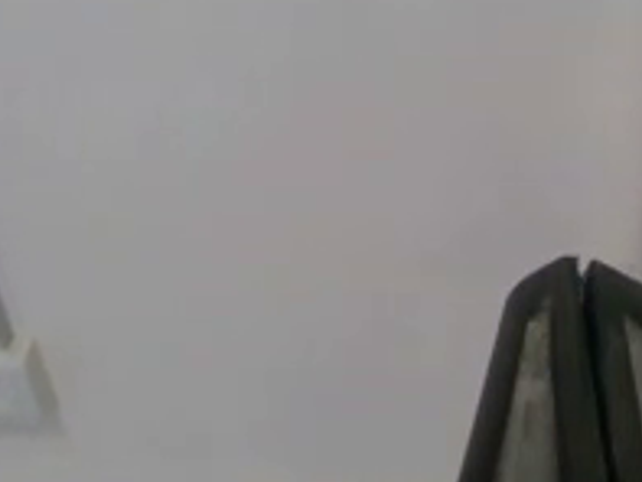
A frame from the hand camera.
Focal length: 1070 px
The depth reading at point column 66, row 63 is 0.78 m.
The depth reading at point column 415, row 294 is 0.86 m.
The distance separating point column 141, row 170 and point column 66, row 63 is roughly 0.09 m.
